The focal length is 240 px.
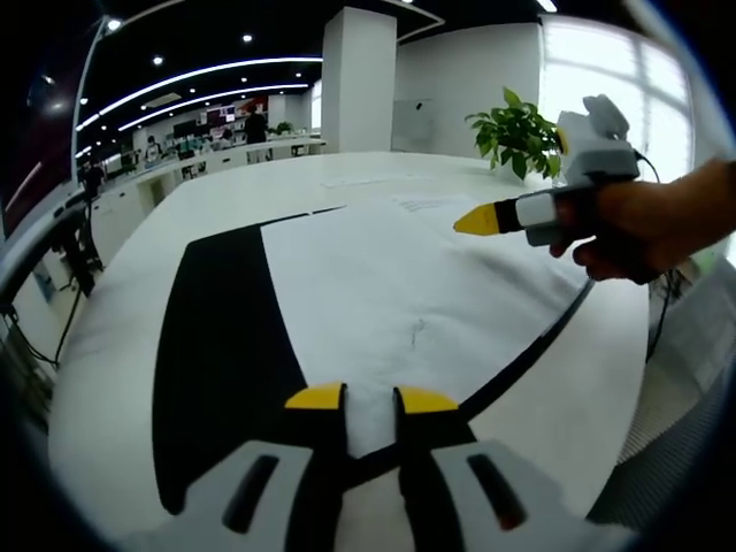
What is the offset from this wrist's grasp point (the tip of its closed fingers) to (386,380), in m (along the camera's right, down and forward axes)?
(0.006, 0.000, 0.011)

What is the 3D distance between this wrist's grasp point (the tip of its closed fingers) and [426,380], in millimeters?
30

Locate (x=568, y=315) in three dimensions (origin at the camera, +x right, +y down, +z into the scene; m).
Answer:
(0.189, 0.039, 0.172)

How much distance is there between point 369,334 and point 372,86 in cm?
310.3

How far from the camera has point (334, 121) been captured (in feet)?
7.956

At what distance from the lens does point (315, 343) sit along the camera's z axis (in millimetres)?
148

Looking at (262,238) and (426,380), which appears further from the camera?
(262,238)

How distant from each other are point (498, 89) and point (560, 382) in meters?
3.085

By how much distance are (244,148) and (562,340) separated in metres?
2.578

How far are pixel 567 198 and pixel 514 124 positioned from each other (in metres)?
0.785

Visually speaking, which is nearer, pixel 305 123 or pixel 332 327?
pixel 332 327

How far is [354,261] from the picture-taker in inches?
8.86

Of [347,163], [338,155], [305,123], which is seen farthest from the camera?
[305,123]

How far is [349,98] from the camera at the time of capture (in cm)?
222.2

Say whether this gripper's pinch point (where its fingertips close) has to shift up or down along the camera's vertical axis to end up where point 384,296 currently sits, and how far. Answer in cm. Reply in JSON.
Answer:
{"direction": "up", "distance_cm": 4.3}

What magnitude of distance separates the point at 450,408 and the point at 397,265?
0.500ft

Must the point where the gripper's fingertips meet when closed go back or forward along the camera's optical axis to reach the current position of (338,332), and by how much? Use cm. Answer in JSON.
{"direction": "forward", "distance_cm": 3.9}

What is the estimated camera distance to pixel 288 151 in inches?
168.22

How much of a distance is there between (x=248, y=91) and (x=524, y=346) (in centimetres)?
759.0

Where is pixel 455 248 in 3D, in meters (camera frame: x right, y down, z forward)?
(0.089, -0.028, 0.242)

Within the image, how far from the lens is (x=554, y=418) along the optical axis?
0.096m

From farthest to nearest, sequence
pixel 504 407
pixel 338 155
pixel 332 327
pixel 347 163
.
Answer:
pixel 338 155, pixel 347 163, pixel 332 327, pixel 504 407

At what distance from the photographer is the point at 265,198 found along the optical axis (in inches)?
16.27

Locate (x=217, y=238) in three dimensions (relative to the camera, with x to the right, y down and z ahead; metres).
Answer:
(-0.204, -0.049, 0.274)

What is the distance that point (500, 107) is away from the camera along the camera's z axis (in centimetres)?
193.3

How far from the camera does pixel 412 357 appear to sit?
5.45 inches

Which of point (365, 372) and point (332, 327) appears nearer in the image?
point (365, 372)
